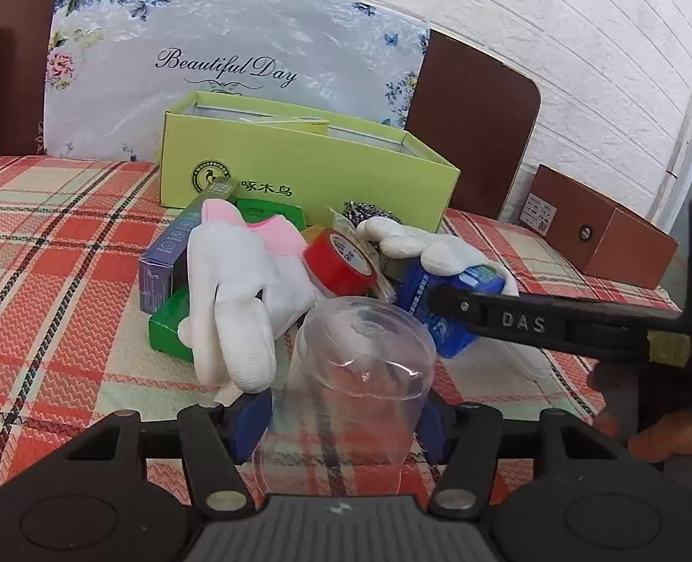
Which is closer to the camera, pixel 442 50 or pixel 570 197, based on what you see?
pixel 442 50

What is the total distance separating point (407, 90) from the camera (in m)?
0.461

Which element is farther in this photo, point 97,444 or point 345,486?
point 345,486

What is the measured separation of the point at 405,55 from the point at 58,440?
0.515m

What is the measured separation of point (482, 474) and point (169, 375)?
0.162m

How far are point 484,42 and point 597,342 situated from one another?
0.503 meters

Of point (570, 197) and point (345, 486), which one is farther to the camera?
point (570, 197)

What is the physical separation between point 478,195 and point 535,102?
18.2cm

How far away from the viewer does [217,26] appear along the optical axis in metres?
0.364

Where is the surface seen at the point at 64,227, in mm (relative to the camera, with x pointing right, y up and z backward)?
(-227, 45, -252)

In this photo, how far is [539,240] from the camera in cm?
54.2

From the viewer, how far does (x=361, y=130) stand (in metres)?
0.469

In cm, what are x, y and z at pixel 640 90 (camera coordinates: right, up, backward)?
(59.4, 39.0, -54.1)

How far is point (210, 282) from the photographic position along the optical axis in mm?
166

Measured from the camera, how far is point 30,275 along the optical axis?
0.651ft

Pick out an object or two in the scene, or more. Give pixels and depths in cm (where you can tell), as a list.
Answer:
- red tape roll [339,264]: 22.8 cm
- open lime-green box [304,170]: 33.0 cm
- blue box [449,336]: 24.5 cm
- brown box [601,228]: 45.6 cm
- purple box [168,258]: 19.8 cm
- clear plastic cup [356,373]

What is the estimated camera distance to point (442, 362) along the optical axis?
0.251 metres

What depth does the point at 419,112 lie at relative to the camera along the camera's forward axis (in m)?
0.482
